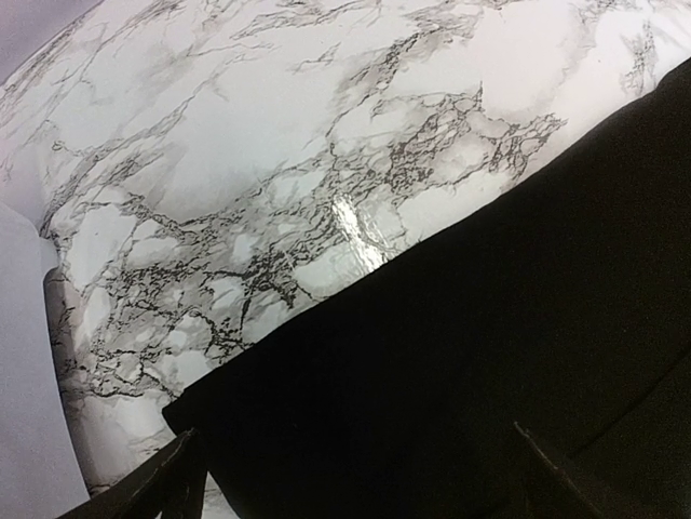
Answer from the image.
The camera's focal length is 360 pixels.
**Is the black garment located at column 541, row 314 left or right of the gripper, and by how much? Roughly is fine. Reply in plain English.**
92 millimeters right, more or less.

**In the direction the fingers point, how far is the black garment located at column 541, row 314 ahead of the jaws? Roughly is fine. Reply in plain English.**
76 millimeters in the pointing direction.

